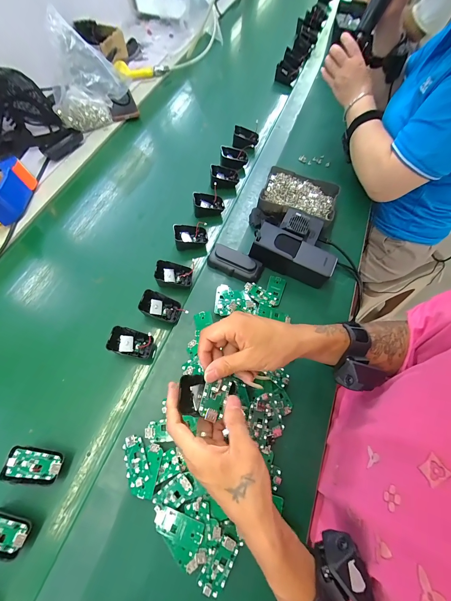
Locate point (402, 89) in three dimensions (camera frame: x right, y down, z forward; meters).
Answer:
(0.408, -0.487, 0.627)

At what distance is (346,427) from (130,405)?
0.325 metres

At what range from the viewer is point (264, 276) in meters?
0.521

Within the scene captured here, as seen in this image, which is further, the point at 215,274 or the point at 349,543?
the point at 215,274

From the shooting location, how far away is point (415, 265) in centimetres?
73.2

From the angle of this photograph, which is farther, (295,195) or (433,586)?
(295,195)

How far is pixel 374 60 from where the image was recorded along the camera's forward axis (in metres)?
0.657

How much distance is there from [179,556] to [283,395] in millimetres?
249

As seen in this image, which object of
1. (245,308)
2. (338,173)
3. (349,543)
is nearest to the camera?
(349,543)

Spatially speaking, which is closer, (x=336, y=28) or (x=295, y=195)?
(x=295, y=195)

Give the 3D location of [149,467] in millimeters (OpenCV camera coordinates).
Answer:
(-106, 234, 350)

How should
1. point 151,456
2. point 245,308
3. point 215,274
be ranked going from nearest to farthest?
point 151,456 < point 245,308 < point 215,274

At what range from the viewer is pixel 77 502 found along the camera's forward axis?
1.137ft

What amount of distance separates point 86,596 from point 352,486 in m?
0.358

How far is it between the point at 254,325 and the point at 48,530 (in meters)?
0.391

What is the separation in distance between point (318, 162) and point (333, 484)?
0.706m

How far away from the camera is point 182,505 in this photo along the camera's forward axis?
0.333 m

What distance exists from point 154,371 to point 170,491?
0.556 ft

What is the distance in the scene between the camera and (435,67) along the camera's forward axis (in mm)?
528

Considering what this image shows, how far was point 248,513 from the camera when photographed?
226 mm

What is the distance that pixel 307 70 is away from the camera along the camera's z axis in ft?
2.958

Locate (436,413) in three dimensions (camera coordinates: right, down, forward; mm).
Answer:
(181, 98, 223)

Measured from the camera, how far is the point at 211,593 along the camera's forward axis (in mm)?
305
